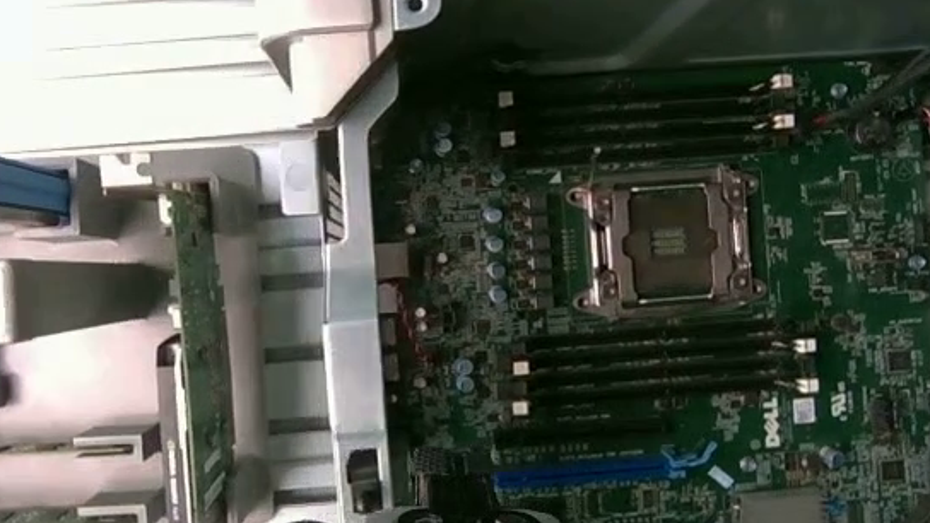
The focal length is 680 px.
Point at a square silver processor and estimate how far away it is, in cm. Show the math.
Pixel: (667, 240)
Opposite edges: (589, 248), (748, 236)
Size in the image = √((748 - 589)² + (248 - 236)²) = 159 px
Actual size ≈ 8.5 cm
Depth = focal length · actual size / size in the image = 680 · 8.5 / 159 = 36.4 cm
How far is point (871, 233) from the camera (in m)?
0.357
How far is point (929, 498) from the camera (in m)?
0.349
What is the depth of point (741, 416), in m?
0.356
